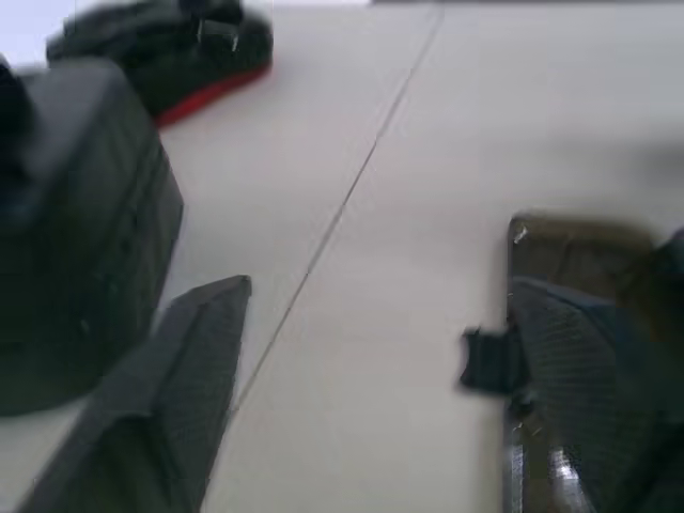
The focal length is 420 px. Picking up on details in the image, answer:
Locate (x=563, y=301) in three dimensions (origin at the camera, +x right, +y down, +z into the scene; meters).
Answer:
(0.041, 0.008, 0.079)

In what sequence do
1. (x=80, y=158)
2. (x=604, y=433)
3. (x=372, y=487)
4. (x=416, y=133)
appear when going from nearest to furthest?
(x=604, y=433) < (x=372, y=487) < (x=80, y=158) < (x=416, y=133)

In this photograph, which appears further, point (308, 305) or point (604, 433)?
point (308, 305)

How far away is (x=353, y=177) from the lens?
0.965 ft

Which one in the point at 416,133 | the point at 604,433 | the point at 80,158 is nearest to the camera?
the point at 604,433

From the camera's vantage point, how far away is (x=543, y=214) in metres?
0.24

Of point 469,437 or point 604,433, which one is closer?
point 604,433

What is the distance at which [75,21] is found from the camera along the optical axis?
39.1 centimetres

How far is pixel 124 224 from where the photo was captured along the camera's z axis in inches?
8.87

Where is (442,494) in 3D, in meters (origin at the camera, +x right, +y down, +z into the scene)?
(0.037, 0.087, 0.155)

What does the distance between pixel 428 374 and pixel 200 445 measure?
137 millimetres

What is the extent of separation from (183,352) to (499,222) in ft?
0.71

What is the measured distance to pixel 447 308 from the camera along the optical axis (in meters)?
0.21

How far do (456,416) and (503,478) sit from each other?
28 millimetres

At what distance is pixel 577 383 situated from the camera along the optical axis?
0.07 metres

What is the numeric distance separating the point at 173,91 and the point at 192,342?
0.40m

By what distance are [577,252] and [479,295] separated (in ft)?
0.19

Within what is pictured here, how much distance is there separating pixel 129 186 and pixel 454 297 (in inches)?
7.47

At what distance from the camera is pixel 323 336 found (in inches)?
8.25

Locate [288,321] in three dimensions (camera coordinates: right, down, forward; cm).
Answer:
(-2.8, 3.2, 21.8)

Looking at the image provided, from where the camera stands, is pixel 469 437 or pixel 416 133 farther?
pixel 416 133

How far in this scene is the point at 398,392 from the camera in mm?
184

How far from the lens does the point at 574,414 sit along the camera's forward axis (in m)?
0.07
